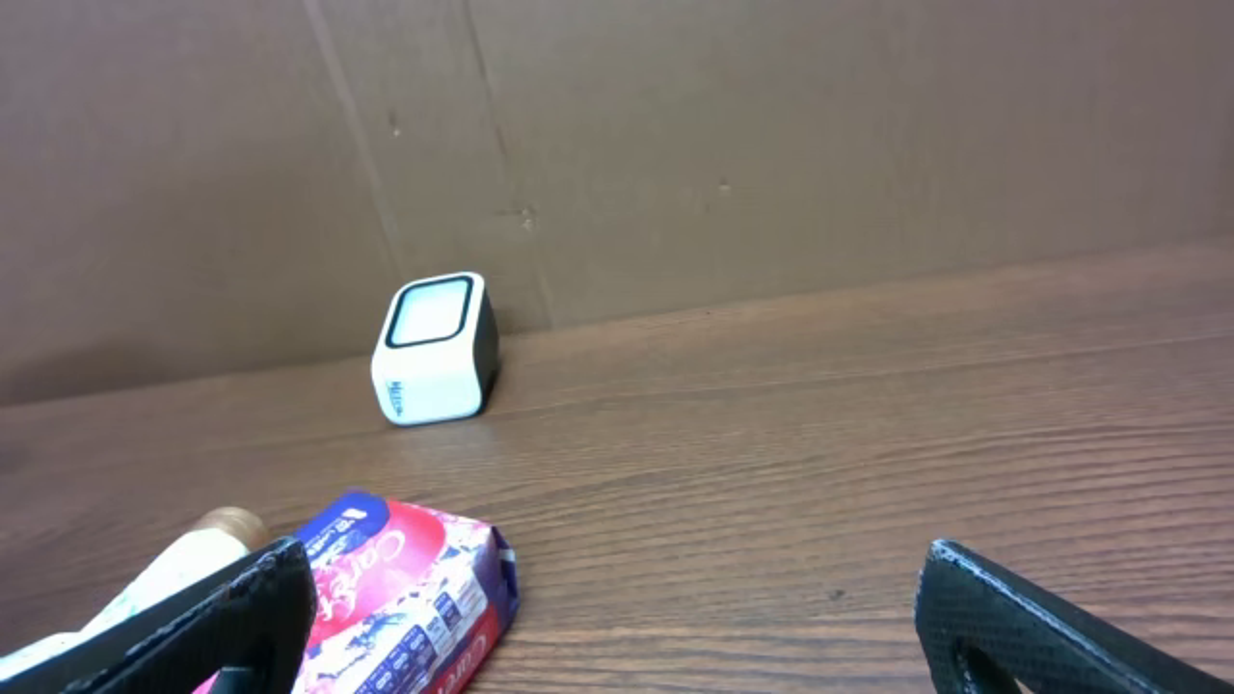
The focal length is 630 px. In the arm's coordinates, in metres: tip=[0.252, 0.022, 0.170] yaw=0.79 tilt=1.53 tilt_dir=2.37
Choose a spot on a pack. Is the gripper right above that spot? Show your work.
Pack: at (398, 588)
Going straight down, the gripper lands: below the picture
Offset right in the picture ~ -0.125 m
Offset up in the picture ~ 0.130 m
Picture right, in the arm's axes = (cos(yaw), sin(yaw)) = (cos(0.79), sin(0.79)) = (0.704, 0.710)
Picture up, in the arm's axes = (-sin(yaw), cos(yaw)) = (-0.710, 0.704)
Move = offset right * picture right + offset up * picture up = -0.125 * (0.704, 0.710) + 0.130 * (-0.710, 0.704) = (-0.180, 0.003) m
Target = tip + move = (0.252, 0.022) + (-0.180, 0.003) = (0.072, 0.025) m
Length of the move = sqrt((-0.180)**2 + 0.003**2) = 0.180 m
Lined up (within 0.02 m)? 0.180 >= 0.02, so no
